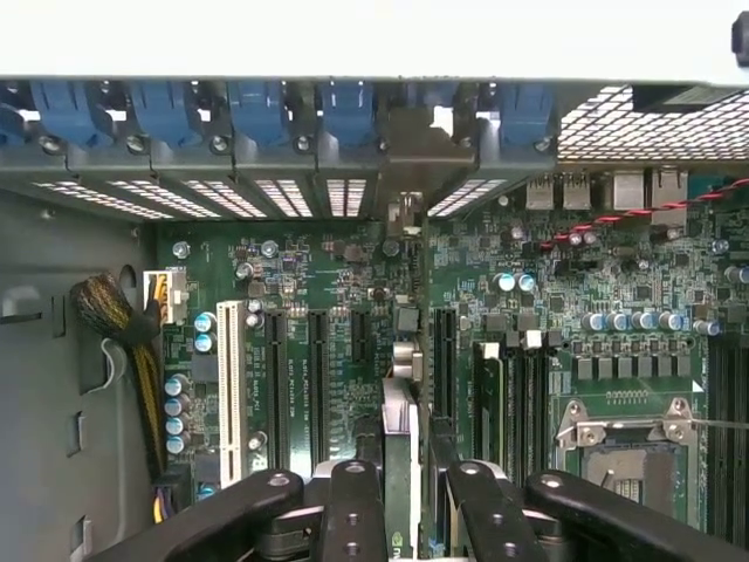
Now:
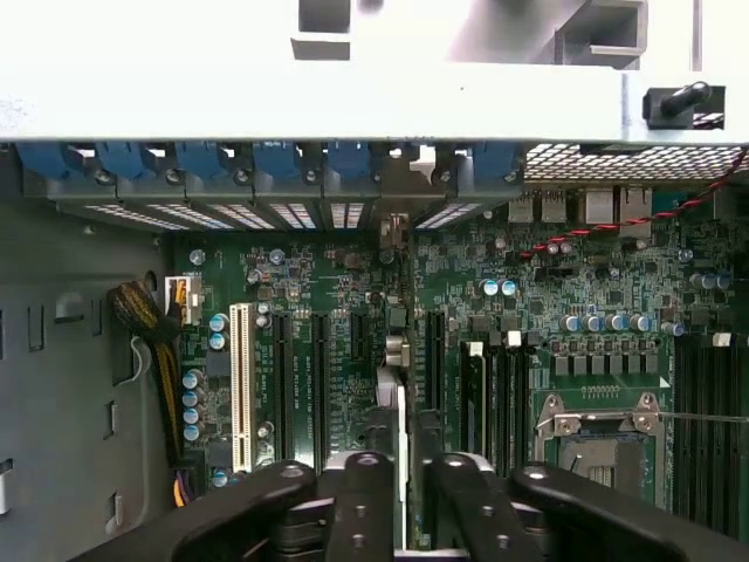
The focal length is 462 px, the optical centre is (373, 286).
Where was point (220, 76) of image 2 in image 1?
out of view
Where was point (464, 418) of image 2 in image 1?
[477, 427]
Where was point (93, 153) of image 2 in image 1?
[37, 116]
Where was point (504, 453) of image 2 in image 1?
[522, 465]
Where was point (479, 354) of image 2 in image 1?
[495, 356]
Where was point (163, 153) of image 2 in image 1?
[123, 116]
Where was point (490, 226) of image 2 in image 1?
[506, 215]
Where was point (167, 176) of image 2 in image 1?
[128, 143]
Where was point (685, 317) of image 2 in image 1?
[719, 315]
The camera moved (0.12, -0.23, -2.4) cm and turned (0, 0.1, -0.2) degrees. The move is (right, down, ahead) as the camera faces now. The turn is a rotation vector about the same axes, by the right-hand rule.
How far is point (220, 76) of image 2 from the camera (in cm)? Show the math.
Same point in image 1: out of view, so can't triangulate
Estimated depth ≈ 9.5 cm
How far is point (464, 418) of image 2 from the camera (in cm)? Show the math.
Same point in image 1: (477, 427)
Lens distortion: small
Corrected for the turn = (477, 427) rotated by (0, -0.1, 0.2) degrees = (476, 427)
Disparity in x = 476 − 464 = 12 px
Pixels from centre = 476 − 373 = 103 px
Depth = (focal length × move right − pixels from centre × move ahead) / disparity = (462 × 0.12 − 103 × (-2.4)) / 12 = (55.44 − (-247.2)) / 12 = 302.64 / 12 = 25.2 cm
